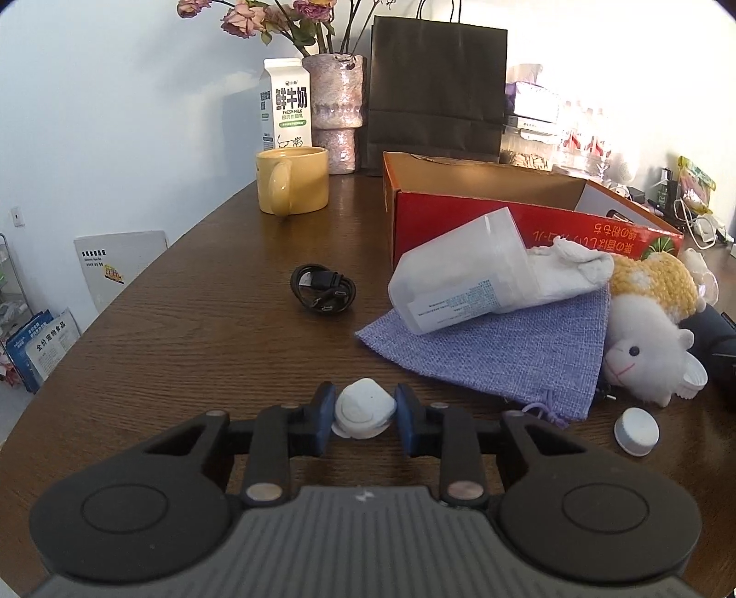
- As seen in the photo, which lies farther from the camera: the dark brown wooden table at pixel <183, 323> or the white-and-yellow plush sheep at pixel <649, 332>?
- The dark brown wooden table.
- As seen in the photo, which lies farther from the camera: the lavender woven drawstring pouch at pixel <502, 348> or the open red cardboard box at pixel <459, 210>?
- The open red cardboard box.
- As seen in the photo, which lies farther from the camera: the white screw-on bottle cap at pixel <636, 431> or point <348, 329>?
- Point <348, 329>.
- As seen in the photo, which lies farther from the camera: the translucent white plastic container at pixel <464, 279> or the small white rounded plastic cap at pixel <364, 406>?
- The translucent white plastic container.
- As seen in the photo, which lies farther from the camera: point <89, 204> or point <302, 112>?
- Point <89, 204>.
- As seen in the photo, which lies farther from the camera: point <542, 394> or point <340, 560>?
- Point <542, 394>.
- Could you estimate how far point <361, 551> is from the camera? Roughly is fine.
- 4 cm.
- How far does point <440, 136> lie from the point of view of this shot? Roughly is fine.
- 57 cm.
